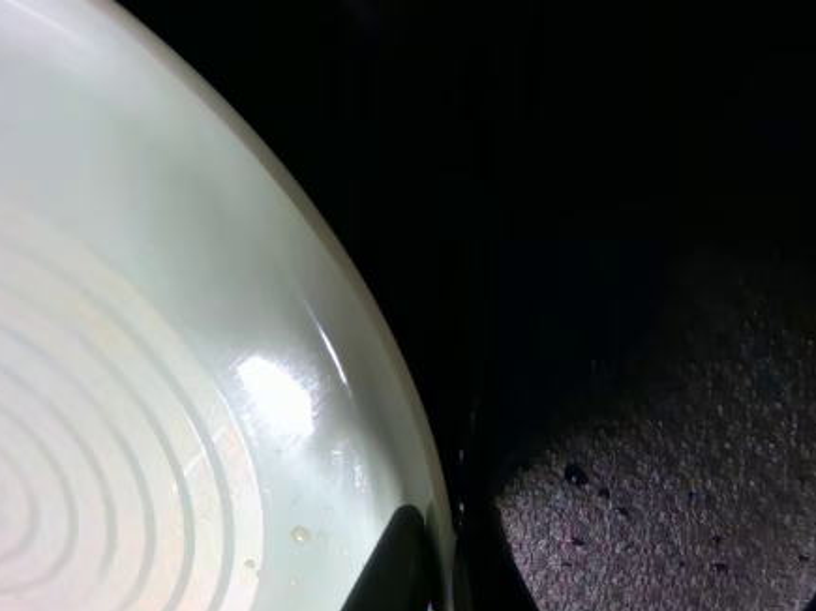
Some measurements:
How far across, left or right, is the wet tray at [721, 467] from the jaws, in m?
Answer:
right by 0.04 metres
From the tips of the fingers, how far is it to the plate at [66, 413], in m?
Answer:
0.06 metres
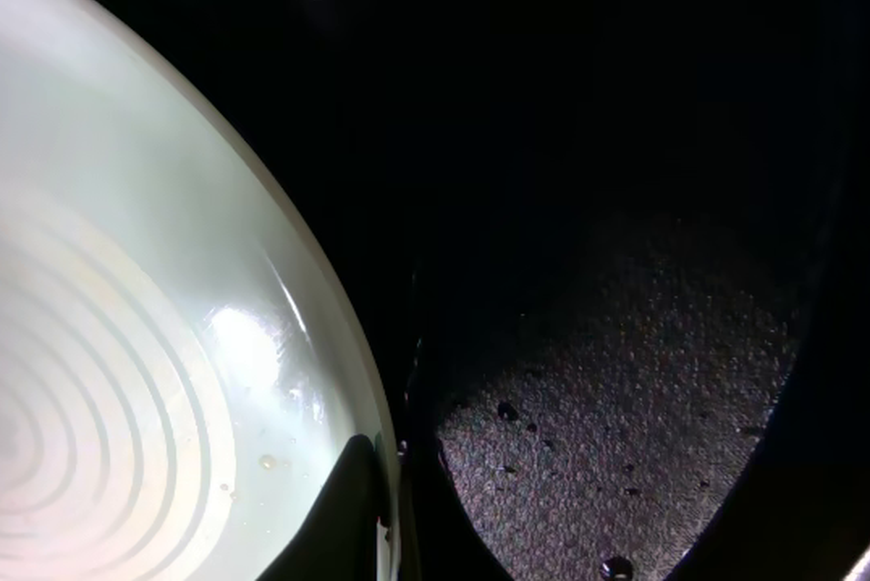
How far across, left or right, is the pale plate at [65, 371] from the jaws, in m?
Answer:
left by 0.06 metres
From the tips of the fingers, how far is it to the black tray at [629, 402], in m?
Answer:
0.05 metres
